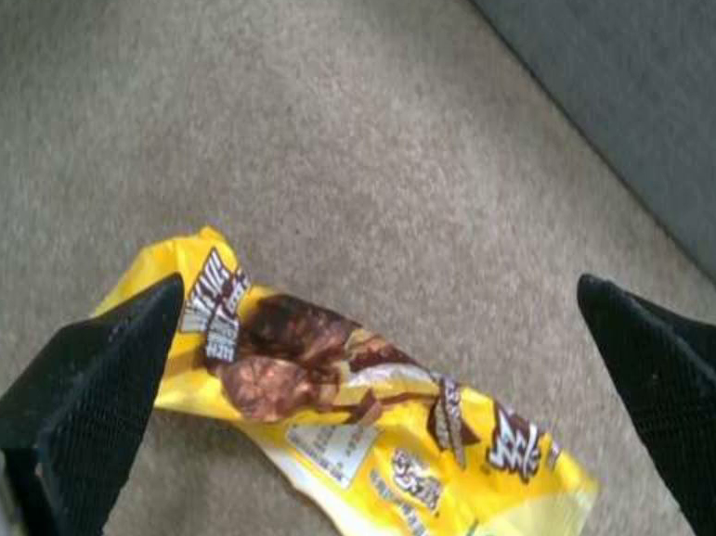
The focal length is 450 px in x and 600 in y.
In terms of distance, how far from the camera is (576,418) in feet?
0.852

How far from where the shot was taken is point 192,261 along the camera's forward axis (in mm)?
189

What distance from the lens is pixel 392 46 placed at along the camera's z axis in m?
0.312

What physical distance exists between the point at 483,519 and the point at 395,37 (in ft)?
0.772

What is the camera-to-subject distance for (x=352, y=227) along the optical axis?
0.848 feet

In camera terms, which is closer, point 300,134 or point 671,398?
point 671,398

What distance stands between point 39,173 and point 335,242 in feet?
0.492

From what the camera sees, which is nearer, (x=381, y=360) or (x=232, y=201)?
(x=381, y=360)

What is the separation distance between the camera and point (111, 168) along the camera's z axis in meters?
0.227

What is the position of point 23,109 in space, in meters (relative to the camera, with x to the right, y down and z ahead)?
(-0.169, -0.060, 0.222)

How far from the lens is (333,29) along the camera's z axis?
300 millimetres

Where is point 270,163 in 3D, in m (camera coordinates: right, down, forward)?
(-0.050, -0.044, 0.256)

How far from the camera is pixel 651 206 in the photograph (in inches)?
12.85

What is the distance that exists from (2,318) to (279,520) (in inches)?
5.45

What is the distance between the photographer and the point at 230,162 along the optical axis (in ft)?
0.814

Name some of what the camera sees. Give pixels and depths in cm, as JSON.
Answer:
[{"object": "flat yellow snack wrapper", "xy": [359, 398], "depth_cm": 18.0}]

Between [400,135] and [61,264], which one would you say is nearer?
[61,264]

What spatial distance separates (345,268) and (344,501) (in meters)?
0.092
